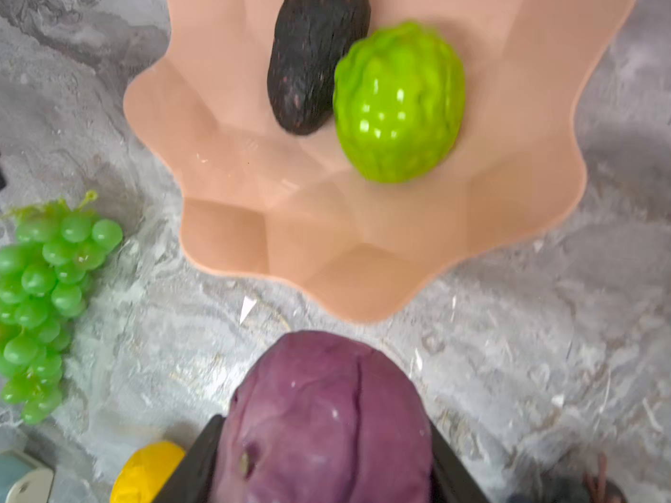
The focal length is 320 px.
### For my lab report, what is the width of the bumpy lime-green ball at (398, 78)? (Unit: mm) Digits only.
65

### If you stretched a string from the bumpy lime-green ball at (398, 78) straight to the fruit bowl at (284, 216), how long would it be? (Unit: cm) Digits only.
10.0

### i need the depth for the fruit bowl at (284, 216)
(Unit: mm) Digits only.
208

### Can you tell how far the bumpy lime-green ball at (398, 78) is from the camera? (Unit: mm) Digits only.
149

